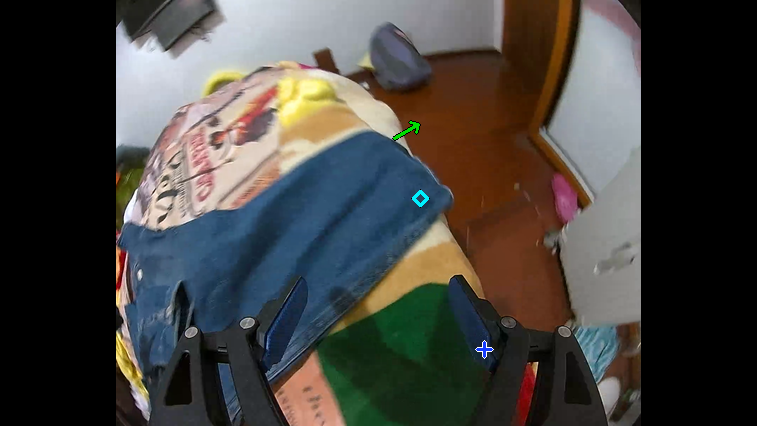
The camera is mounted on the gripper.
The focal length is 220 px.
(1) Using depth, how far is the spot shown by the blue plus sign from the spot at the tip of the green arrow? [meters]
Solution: about 1.084 m
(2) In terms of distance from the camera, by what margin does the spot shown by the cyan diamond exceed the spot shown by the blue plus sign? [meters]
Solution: about 0.142 m
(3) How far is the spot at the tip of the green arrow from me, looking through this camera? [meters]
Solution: about 1.013 m
